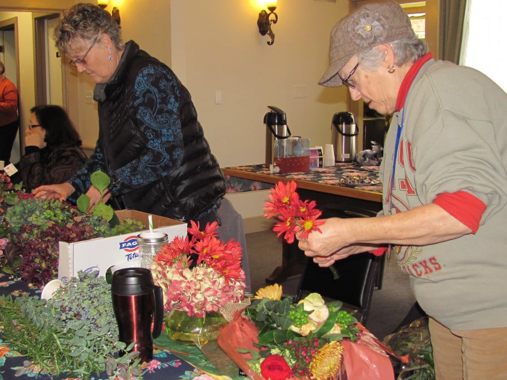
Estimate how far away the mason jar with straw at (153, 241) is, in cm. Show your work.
Edges: (151, 215), (148, 268)
Physical span: about 14.5 cm
Span in the image = sqrt((151 - 148)^2 + (268 - 215)^2) = 53 px
Focal length: about 560 px
Depth = focal length * physical span / span in the image = 560 * 14.5 / 53 = 153.2 cm
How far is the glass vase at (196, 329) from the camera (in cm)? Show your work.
Edges: (165, 320), (227, 322)
Physical span: about 14.5 cm
Span in the image = sqrt((227 - 165)^2 + (322 - 320)^2) = 62 px
Depth = focal length * physical span / span in the image = 560 * 14.5 / 62 = 131.0 cm
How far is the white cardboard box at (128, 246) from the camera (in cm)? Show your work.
Edges: (57, 277), (169, 218)
Physical span: about 34.5 cm
Span in the image = sqrt((169 - 57)^2 + (277 - 218)^2) = 127 px
Depth = focal length * physical span / span in the image = 560 * 34.5 / 127 = 152.1 cm
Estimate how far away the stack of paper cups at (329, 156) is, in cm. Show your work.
Edges: (329, 143), (329, 167)
Physical span: about 17.7 cm
Span in the image = 167 - 143 = 24 px
Depth = focal length * physical span / span in the image = 560 * 17.7 / 24 = 413.0 cm
